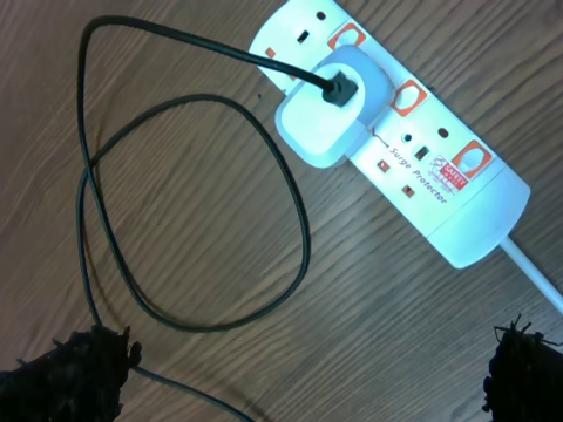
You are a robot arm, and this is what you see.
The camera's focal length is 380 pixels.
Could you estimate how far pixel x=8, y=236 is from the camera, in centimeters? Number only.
41.6

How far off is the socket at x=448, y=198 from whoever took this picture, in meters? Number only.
0.226

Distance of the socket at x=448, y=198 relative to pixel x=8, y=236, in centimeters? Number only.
43.0

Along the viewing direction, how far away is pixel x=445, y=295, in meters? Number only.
0.257

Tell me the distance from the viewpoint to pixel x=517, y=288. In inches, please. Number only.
9.4

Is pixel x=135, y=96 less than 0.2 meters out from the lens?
no

